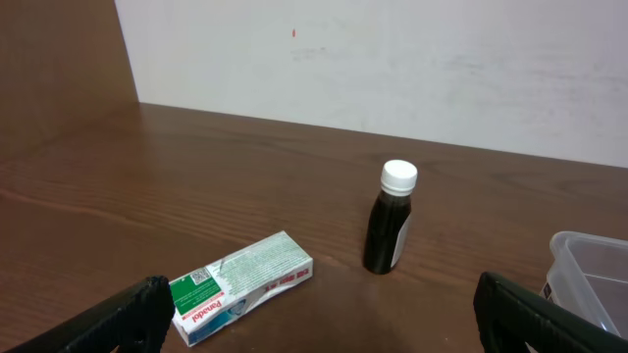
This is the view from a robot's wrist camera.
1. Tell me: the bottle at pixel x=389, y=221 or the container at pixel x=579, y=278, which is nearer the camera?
the container
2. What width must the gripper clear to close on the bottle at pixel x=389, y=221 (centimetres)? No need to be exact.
3 centimetres
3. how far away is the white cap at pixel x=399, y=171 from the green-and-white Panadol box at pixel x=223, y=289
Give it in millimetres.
175 millimetres
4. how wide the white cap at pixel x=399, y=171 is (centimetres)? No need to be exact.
3 centimetres
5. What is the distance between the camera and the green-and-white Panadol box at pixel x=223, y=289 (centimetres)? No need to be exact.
26 centimetres
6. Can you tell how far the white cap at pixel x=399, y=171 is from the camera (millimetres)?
271 millimetres
